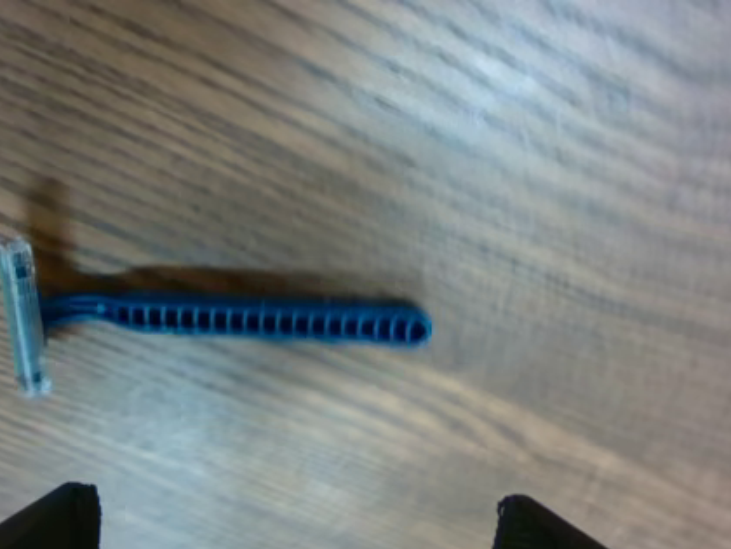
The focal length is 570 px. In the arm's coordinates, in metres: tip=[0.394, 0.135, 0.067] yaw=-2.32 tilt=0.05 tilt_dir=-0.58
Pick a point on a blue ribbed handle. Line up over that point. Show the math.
Blue ribbed handle: pixel (270, 319)
Going straight down, the gripper lands at: (294, 336)
Gap right in the picture ≈ -0.006 m
Gap up in the picture ≈ 0.005 m
Picture right, in the arm's axes = (cos(yaw), sin(yaw)) = (cos(-2.32), sin(-2.32)) = (-0.681, -0.732)
Picture up, in the arm's axes = (-sin(yaw), cos(yaw)) = (0.732, -0.681)
Move = gap right × picture right + gap up × picture up = -0.006 × (-0.681, -0.732) + 0.005 × (0.732, -0.681) = (0.008, 0.001) m
Goal = tip + move = (0.394, 0.135) + (0.008, 0.001) = (0.402, 0.136) m
Length of the move = √(0.008² + 0.001²) = 0.008 m
Lined up before moving (within 0.02 m)? 0.008 < 0.02, so yes
